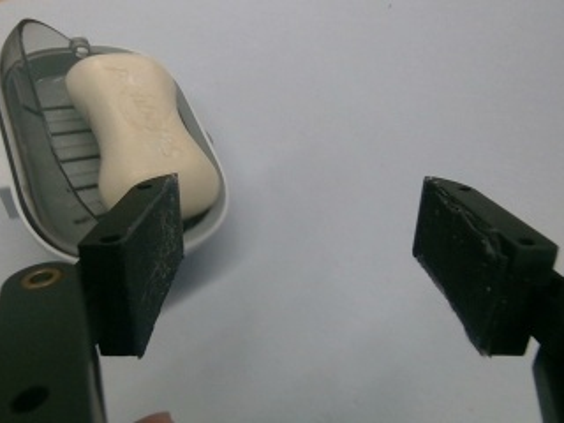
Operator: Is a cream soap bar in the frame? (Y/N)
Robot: Y
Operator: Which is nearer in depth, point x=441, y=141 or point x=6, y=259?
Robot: point x=6, y=259
